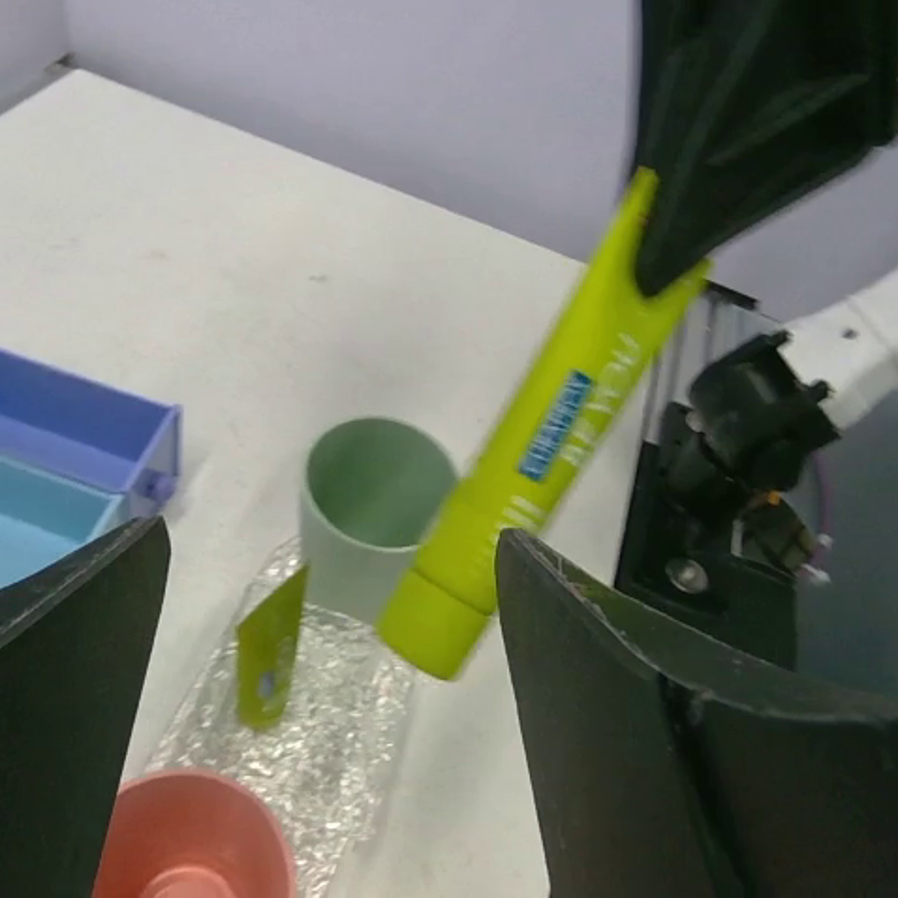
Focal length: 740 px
Operator: How far is the green cup at <380, 479> beyond where the jaws currently end, along the gripper axis?
Robot: 18.8 centimetres
Operator: how far away is the yellow-green toothpaste tube at <609, 333> from the camera in this shot
Robot: 20.4 centimetres
Operator: my fingertips and the pink cup at <192, 833>: how far apart?
Robot: 24.1 centimetres
Operator: what sideways move puts the gripper in line with the yellow-green toothpaste tube at <609, 333>?
Robot: 7.5 centimetres right
Operator: Sideways adjustment for the green cup at <380, 479>?
Robot: 1.8 centimetres right
